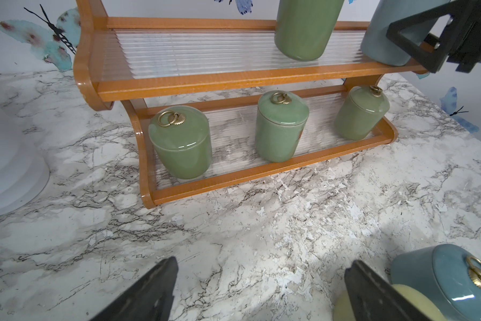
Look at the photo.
Q: If a person has spotted the yellow-green canister at [365, 108], is looking rightward in the picture the right advice for finding the blue canister at [442, 271]?
A: yes
Q: Suppose someone pokes the yellow-green canister at [365, 108] so it slides left in the picture; does it go away from the centre or toward the centre of the frame?
A: toward the centre
Q: Which way would a fan aimed from the green canister at [179, 133] at the blue canister at [442, 271] push the air, right or left as seen by the camera?
A: right
Q: From the camera's view, to sweep the green canister at [179, 133] away from the gripper, do you sweep to the right?
A: no
Q: Adding atmospheric haze in post, where far objects fade toward gray, which of the yellow-green canister at [365, 108] or the blue canister at [442, 271] would fade more toward gray?
A: the yellow-green canister
Q: Suppose a haze effect is added that grows stronger toward the top of the picture; which of the green canister at [179, 133] or the blue canister at [442, 271] looks hazier?
A: the green canister
